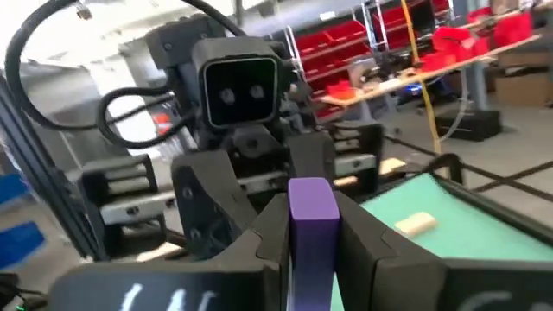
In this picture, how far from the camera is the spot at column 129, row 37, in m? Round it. 3.8 meters
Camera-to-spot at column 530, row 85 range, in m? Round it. 2.8 meters
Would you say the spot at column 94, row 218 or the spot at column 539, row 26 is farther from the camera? the spot at column 539, row 26
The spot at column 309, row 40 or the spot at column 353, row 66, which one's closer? the spot at column 353, row 66
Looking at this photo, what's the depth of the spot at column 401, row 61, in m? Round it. 2.5 meters
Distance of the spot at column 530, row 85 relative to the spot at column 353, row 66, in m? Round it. 1.9 meters
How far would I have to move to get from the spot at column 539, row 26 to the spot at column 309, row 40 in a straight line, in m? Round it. 2.3 meters
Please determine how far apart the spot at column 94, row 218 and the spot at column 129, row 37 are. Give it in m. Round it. 4.4 meters
